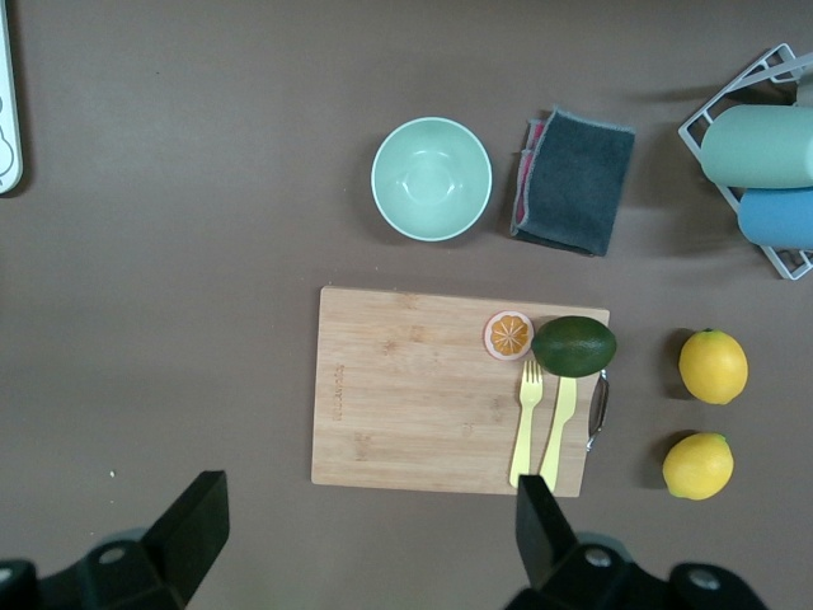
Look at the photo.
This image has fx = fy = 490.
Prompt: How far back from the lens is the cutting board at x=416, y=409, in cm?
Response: 57.6 centimetres or so.

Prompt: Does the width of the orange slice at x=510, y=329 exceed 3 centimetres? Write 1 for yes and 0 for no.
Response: 1

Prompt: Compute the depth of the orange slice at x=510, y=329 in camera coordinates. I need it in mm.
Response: Depth: 558 millimetres.

